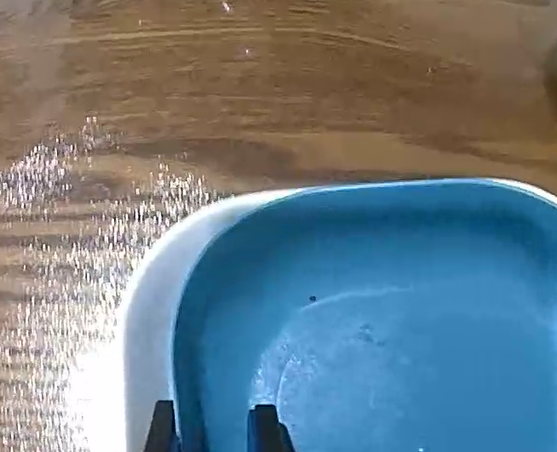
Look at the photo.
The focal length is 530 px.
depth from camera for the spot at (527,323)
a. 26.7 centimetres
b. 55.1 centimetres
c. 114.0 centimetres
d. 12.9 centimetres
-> d. 12.9 centimetres
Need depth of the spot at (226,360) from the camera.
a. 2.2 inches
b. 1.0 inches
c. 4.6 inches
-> c. 4.6 inches
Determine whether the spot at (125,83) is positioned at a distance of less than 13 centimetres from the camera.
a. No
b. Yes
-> a. No
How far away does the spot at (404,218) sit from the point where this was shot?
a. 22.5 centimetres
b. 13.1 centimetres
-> b. 13.1 centimetres
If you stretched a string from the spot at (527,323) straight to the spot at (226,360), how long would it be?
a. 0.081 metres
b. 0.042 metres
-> a. 0.081 metres
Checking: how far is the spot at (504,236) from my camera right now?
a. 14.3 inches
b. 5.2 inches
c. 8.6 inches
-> b. 5.2 inches
